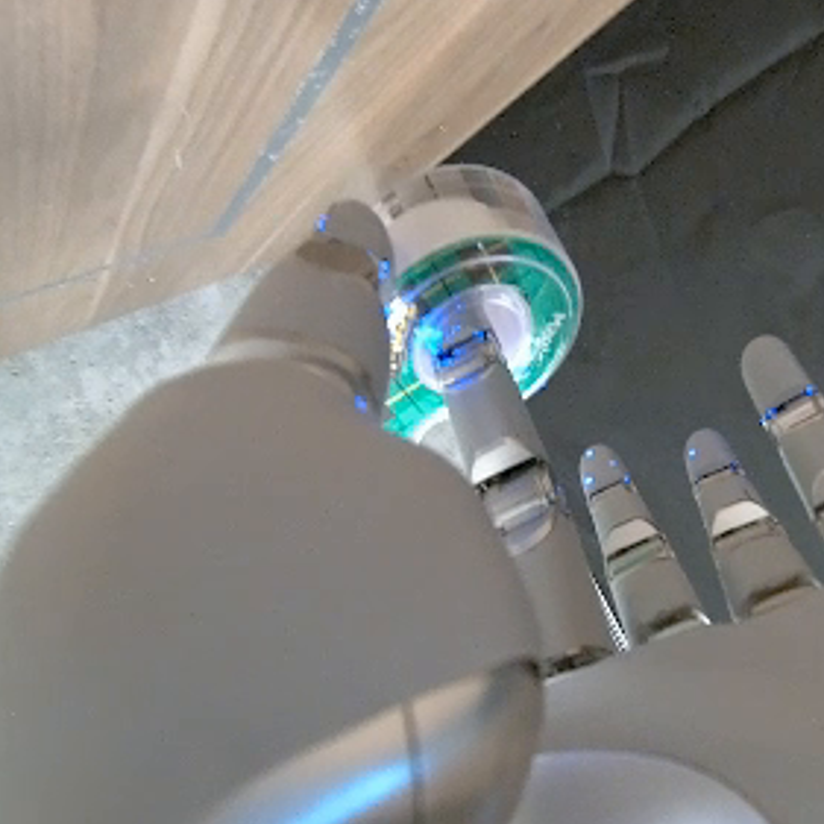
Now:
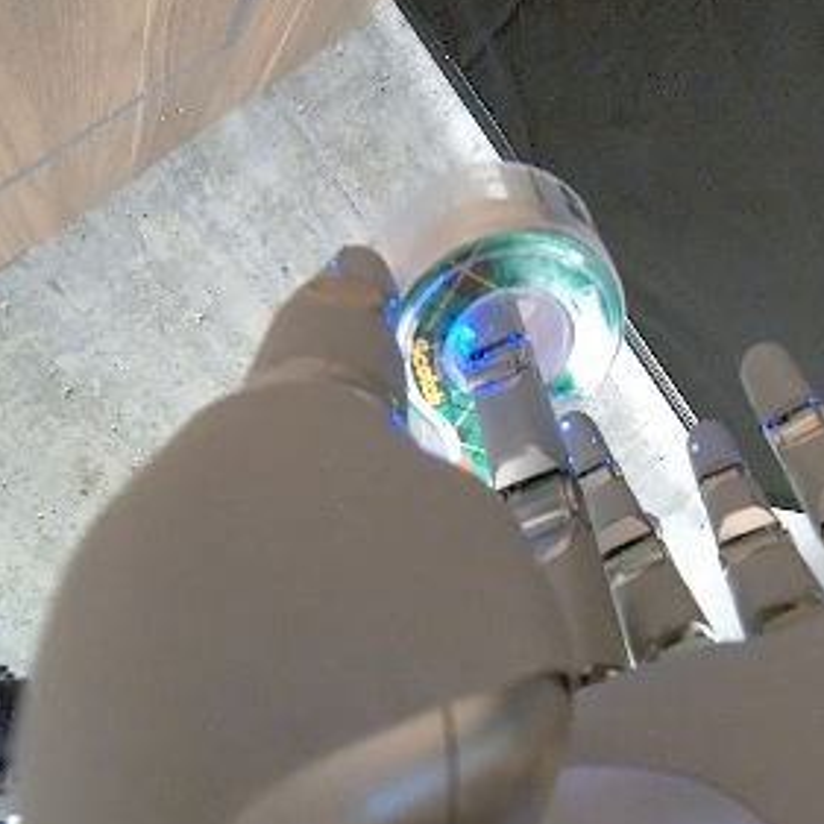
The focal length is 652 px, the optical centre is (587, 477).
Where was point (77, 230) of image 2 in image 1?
[11, 366]
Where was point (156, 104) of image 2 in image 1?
[125, 273]
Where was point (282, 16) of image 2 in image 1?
[275, 219]
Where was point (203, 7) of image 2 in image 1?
[190, 206]
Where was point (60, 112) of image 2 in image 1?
[10, 272]
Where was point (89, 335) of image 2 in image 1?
out of view
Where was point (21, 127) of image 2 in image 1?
out of view
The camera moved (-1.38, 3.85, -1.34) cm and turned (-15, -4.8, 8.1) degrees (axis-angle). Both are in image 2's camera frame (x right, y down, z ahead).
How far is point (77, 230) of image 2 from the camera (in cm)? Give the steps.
Same point in image 1: (11, 366)
Lens distortion: small, but non-square pixels can throw off triangulation
Estimated depth: about 65.4 cm
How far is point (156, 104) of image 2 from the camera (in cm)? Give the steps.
Same point in image 1: (125, 273)
Lens distortion: small, but non-square pixels can throw off triangulation
Estimated depth: about 53.8 cm
